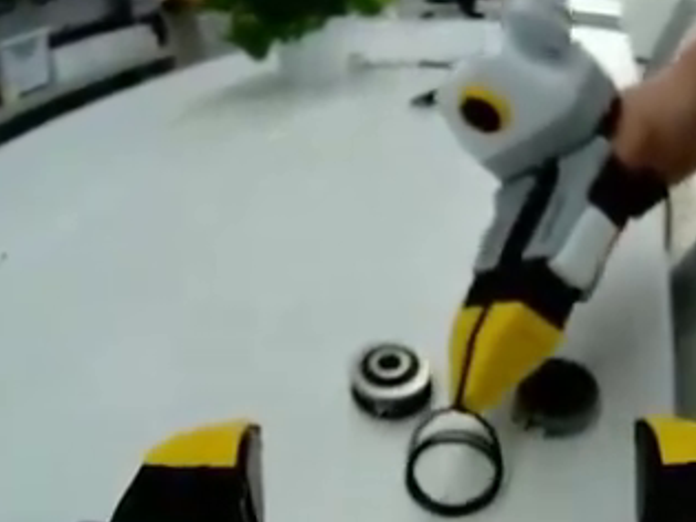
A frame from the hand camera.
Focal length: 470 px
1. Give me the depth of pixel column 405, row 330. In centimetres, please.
28.6
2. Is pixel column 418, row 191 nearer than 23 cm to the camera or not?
No.
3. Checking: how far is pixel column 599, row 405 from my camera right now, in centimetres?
21.4
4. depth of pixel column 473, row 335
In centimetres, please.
20.0
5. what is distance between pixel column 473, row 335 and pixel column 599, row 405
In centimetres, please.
8.8
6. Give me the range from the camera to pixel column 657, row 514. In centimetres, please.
6.2
